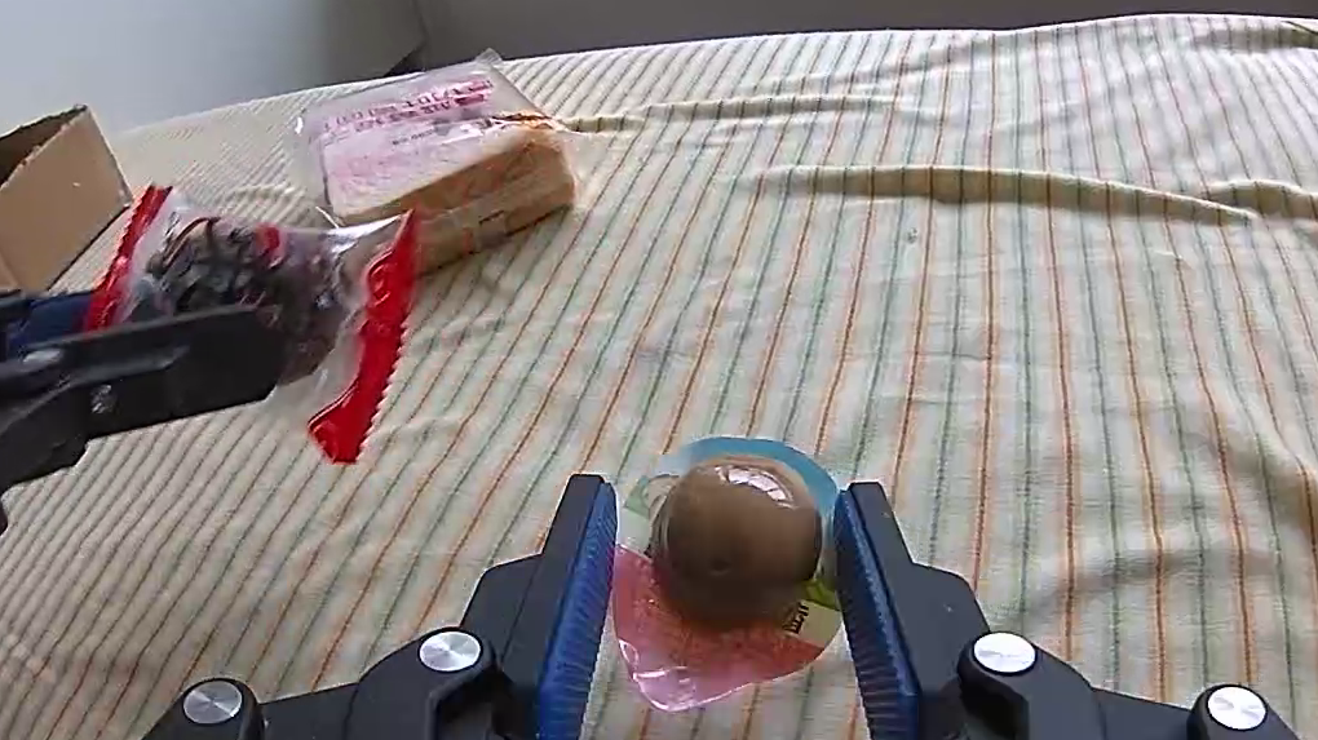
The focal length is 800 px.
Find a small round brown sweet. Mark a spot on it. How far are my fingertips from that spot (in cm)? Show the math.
Where the fingertips would meet: at (720, 518), depth ≈ 12.9 cm
Small round brown sweet: at (735, 530), depth ≈ 11.2 cm
Forward = object depth - fingertip depth = 11.2 - 12.9 = -1.7 cm
Right of the fingertips ≈ 0.2 cm
Down from the fingertips ≈ -0.3 cm
Straight-line distance = √(forward² + right² + down²) = √((-1.7)² + 0.2² + (-0.3)²) = 1.7 cm
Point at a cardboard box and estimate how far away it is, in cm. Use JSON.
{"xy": [32, 203], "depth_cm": 29.2}
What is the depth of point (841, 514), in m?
0.112
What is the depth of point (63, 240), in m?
0.315
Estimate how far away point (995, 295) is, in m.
0.199
